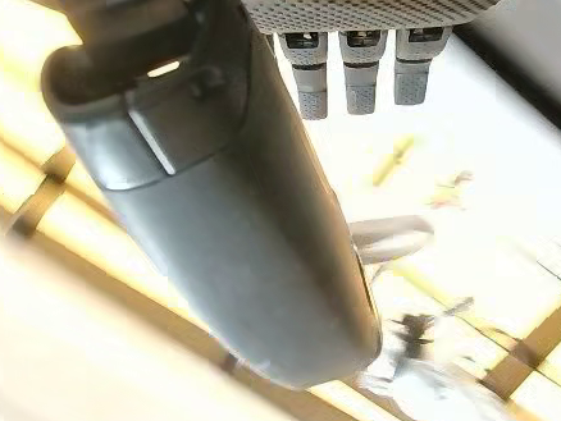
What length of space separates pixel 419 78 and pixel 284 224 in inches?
5.03

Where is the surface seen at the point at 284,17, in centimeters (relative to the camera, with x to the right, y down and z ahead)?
(0.1, -4.2, 8.1)

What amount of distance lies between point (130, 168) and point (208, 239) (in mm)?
14

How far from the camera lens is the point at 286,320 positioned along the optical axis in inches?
2.74

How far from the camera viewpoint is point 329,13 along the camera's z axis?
77 mm

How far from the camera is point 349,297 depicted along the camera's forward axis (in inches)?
2.91

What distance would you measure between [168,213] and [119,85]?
0.69 inches

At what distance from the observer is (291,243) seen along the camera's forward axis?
0.203 feet

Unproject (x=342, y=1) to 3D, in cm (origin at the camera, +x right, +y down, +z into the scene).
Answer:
(1.3, -4.3, 7.5)

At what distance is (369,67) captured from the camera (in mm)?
155

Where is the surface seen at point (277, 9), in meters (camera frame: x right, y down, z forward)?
(-0.001, -0.041, 0.077)

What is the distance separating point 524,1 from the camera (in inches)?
7.95

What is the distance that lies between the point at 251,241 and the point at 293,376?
37 millimetres

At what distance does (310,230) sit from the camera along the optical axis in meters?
0.06

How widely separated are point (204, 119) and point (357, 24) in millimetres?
59

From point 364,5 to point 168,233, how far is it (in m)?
0.06

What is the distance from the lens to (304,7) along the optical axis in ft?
0.24

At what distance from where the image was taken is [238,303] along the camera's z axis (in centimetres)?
6.6
